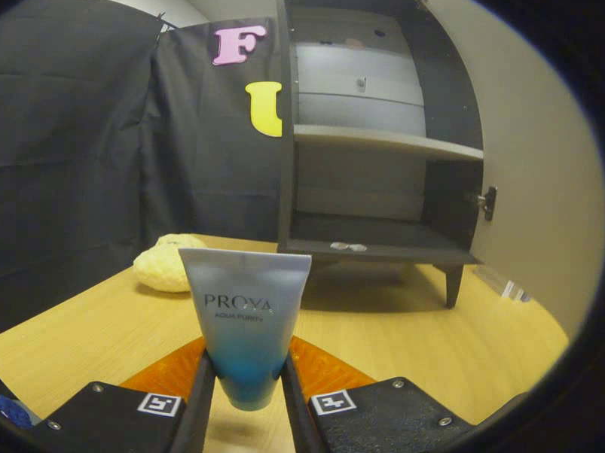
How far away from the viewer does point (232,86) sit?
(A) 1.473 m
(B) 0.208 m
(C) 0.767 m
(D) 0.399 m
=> C
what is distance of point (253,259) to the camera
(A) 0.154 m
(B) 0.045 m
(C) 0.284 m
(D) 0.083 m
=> D
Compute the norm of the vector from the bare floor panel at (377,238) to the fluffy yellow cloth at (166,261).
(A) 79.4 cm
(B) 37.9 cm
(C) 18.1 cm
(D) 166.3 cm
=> B
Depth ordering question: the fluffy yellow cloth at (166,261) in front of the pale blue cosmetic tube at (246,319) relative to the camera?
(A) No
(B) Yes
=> A
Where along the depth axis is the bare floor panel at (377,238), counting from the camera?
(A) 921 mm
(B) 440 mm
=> B
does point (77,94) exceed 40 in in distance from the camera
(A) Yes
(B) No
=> B
